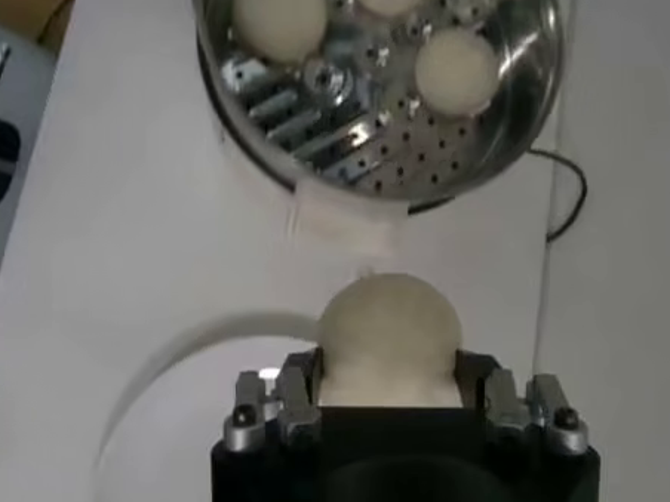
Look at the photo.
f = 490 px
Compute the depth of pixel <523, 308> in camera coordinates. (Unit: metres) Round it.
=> 0.59m
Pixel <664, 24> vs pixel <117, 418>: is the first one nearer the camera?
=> no
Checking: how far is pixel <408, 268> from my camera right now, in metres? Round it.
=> 0.57m
